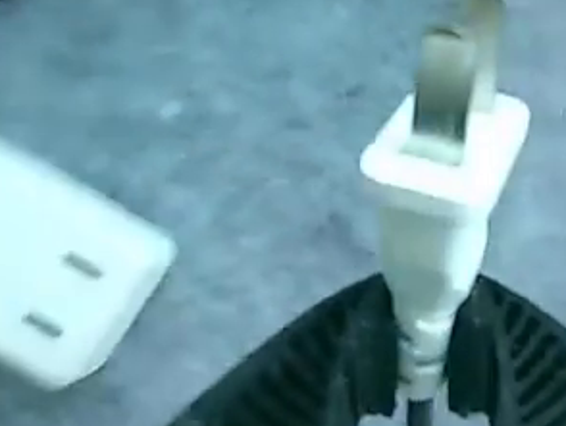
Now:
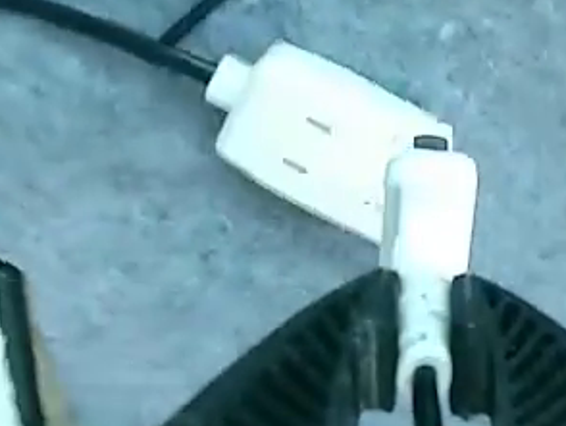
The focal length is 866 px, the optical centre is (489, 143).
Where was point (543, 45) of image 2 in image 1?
[294, 131]
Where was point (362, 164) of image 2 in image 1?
[29, 260]
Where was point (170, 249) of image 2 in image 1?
out of view
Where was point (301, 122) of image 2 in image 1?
out of view
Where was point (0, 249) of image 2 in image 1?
out of view
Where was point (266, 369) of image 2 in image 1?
on the gripper
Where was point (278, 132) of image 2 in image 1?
out of view
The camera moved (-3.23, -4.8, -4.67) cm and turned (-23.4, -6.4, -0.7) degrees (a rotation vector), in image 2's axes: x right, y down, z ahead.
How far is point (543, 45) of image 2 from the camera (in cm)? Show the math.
Match in image 1: (294, 131)
Lens distortion: small
Without the rotation = (294, 131) rotated by (23.4, 6.4, 0.7) degrees = (384, -244)
Disparity in y = -244 − 45 = -289 px
Pixels from centre = -244 − 143 = -387 px
Depth = (focal length × move down − pixels from centre × move ahead) / disparity = (866 × (-4.8) − (-387) × (-4.67)) / (-289) = (-4156.8 − 1807.29) / (-289) = -5964.09 / (-289) = 20.6 cm
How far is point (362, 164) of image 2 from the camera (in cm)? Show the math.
Match in image 1: (29, 260)
Lens distortion: small
Without the rotation = (29, 260) rotated by (23.4, 6.4, 0.7) degrees = (137, -103)
Disparity in y = -103 − 164 = -267 px
Pixels from centre = -103 − 143 = -246 px
Depth = (focal length × move down − pixels from centre × move ahead) / disparity = (866 × (-4.8) − (-246) × (-4.67)) / (-267) = (-4156.8 − 1148.82) / (-267) = -5305.62 / (-267) = 19.9 cm
